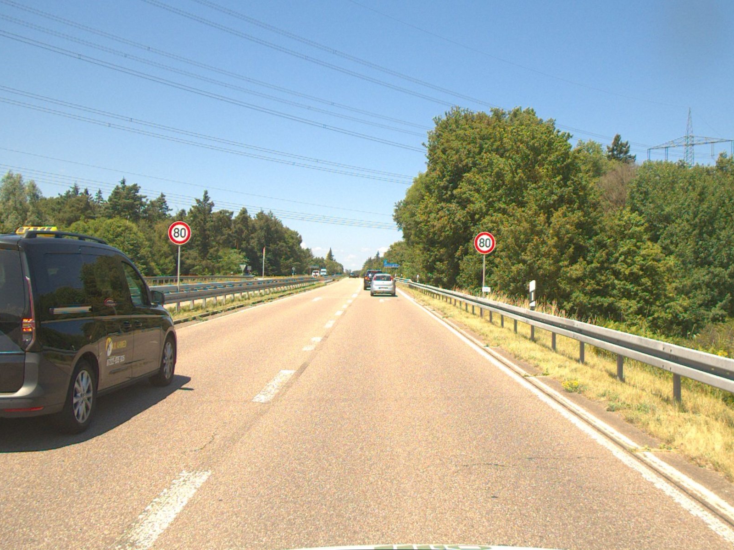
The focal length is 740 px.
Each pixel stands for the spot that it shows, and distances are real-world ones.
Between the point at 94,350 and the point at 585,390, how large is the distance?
6088mm

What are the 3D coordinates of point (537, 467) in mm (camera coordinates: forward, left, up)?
(5930, -1376, -1482)

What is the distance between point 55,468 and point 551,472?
3.85 meters

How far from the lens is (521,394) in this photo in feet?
31.1

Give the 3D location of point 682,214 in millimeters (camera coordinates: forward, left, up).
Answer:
(56901, -24596, 4474)

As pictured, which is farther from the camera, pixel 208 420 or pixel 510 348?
pixel 510 348

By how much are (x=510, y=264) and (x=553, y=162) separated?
9166 mm

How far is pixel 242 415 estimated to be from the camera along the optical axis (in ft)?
26.2

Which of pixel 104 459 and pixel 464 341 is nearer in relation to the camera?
pixel 104 459

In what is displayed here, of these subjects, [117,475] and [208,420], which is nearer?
[117,475]

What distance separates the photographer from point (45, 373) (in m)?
6.15

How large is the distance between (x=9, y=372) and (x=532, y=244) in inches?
1233

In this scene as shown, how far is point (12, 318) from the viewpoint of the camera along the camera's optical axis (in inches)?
226

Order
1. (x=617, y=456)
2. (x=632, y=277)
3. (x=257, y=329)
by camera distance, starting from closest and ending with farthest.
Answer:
(x=617, y=456), (x=257, y=329), (x=632, y=277)

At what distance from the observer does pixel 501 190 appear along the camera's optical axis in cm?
4263

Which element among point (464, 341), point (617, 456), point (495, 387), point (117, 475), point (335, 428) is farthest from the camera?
point (464, 341)

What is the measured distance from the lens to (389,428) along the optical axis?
24.2ft

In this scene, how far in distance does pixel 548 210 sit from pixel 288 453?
37.3 meters

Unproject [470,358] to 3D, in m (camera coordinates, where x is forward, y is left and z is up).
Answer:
(13.66, -1.92, -1.48)

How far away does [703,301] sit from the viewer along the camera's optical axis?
169 feet

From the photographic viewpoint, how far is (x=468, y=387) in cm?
1008

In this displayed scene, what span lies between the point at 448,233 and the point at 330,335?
32973mm

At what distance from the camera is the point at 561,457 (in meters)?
6.27
